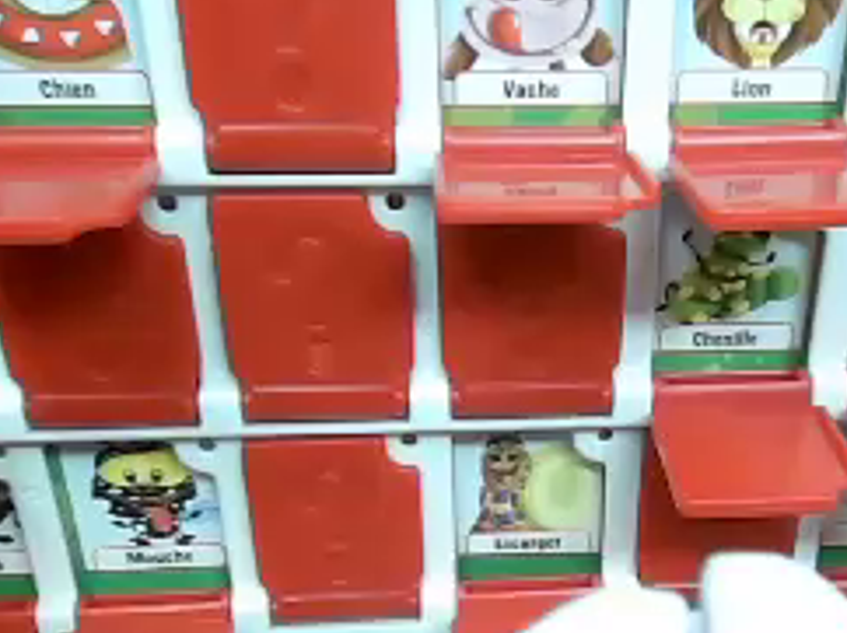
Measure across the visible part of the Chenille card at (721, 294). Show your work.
Physical size: about 2.3 cm
Edge pixels: (664, 291), (807, 300)
Apparent size = sqrt((807 - 664)^2 + (300 - 291)^2) = 143 px
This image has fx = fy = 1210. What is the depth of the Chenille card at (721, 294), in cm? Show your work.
Depth = focal length * physical size / apparent size = 1210 * 2.3 / 143 = 19.5 cm
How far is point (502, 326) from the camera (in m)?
0.18
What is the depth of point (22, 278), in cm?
17.2
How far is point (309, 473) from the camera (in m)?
0.19
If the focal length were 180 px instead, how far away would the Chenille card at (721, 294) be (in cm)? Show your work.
Depth = focal length * physical size / apparent size = 180 * 2.3 / 143 = 2.9 cm
